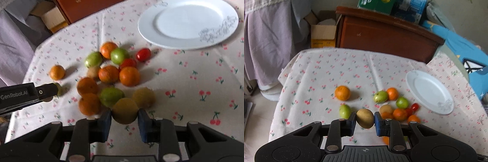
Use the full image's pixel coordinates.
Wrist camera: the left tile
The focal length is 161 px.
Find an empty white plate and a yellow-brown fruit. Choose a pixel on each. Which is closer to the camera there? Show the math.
Empty white plate: at (188, 21), depth ≈ 28.5 cm
Yellow-brown fruit: at (125, 111), depth ≈ 13.7 cm
Comparison: 13.7 < 28.5
Closer to the camera: yellow-brown fruit
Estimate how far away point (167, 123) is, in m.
0.091
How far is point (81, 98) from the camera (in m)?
0.218
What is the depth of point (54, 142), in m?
0.070
